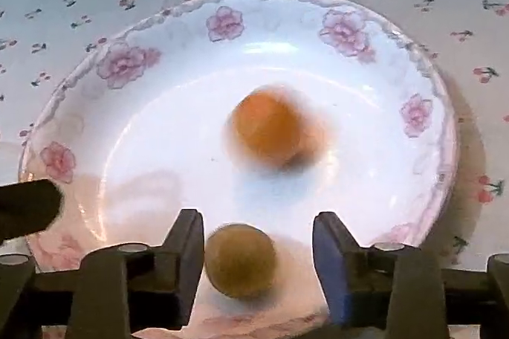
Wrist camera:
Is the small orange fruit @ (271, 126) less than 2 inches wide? yes
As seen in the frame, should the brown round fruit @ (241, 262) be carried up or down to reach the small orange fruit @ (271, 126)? up
